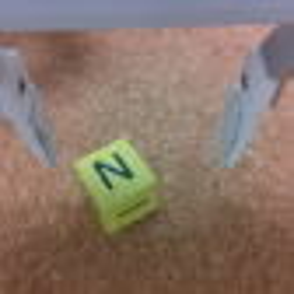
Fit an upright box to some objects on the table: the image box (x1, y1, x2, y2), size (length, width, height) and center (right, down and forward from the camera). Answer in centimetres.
1. yellow letter cube: [74, 140, 158, 234]; [3.6, 3.5, 3.4]; [-1.7, 2.4, 21.5] cm

